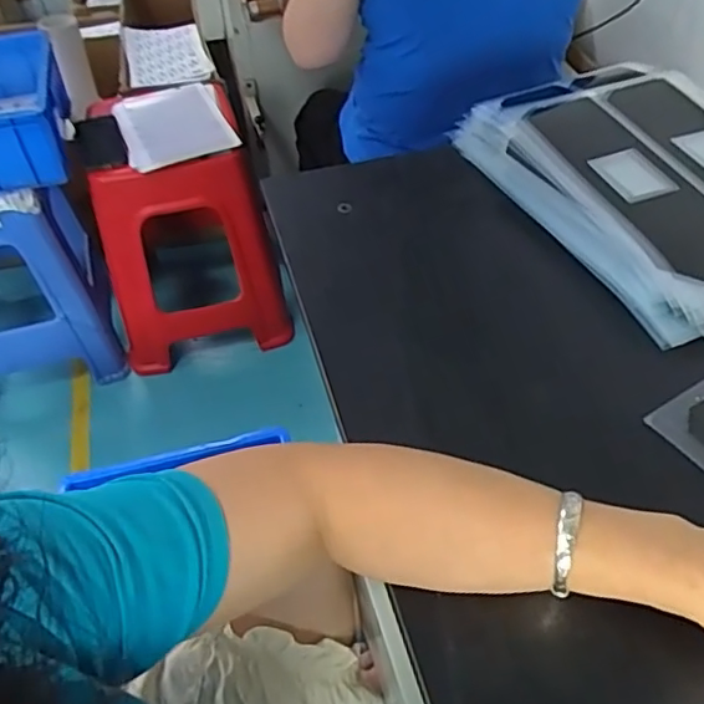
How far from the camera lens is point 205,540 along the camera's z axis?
0.35 metres

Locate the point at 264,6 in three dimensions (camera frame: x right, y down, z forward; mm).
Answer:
(-141, -557, 1135)

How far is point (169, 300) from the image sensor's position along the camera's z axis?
172.5 cm

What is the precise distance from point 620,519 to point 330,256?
13.12 inches

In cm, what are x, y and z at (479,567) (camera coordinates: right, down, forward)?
(7.3, 12.4, 40.3)

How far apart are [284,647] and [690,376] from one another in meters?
0.36

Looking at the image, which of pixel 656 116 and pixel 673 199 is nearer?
pixel 673 199

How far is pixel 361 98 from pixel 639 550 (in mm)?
810

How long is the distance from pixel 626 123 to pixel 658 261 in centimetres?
18.7

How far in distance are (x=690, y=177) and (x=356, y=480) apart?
0.43 meters

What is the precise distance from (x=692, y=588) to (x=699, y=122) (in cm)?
47.1

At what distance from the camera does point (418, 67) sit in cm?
91.1

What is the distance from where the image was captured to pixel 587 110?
706 millimetres

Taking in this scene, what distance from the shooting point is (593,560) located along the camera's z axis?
0.39m

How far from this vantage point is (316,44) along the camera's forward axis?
3.355 feet

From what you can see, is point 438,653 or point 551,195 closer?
point 438,653

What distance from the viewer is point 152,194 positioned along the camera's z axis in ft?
4.17

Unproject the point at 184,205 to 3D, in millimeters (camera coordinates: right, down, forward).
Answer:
(-308, -269, 1293)

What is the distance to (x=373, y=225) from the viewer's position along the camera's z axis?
63.9 centimetres

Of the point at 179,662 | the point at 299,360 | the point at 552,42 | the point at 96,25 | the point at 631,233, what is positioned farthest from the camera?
the point at 96,25

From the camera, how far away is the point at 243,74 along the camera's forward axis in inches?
61.19

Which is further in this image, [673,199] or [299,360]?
[299,360]

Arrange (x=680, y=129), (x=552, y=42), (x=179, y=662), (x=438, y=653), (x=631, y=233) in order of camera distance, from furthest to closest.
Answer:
(x=552, y=42), (x=680, y=129), (x=631, y=233), (x=179, y=662), (x=438, y=653)
